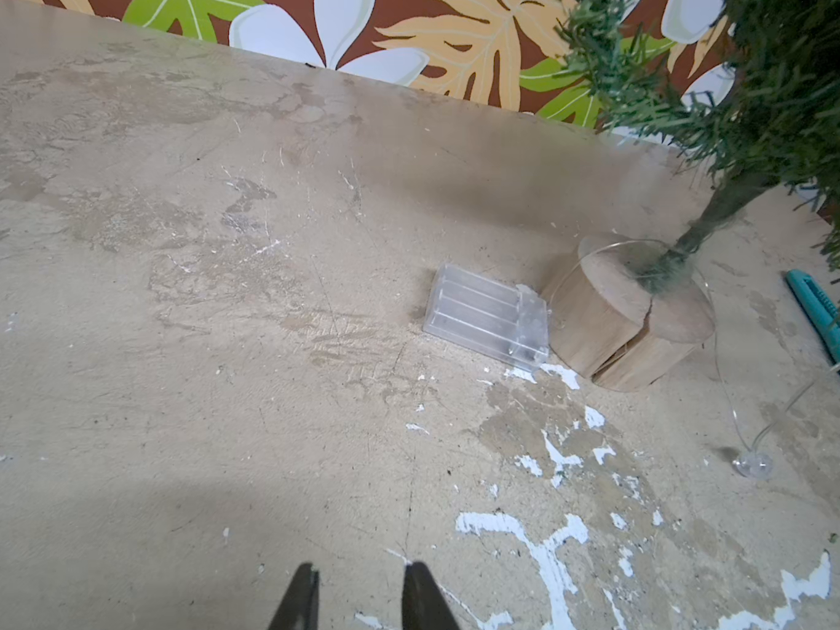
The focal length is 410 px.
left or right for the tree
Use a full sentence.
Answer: The lateral correction needed for the tree is to the right.
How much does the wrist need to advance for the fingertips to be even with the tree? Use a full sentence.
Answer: The approach depth from the fingertips to the tree is about 11.6 cm.
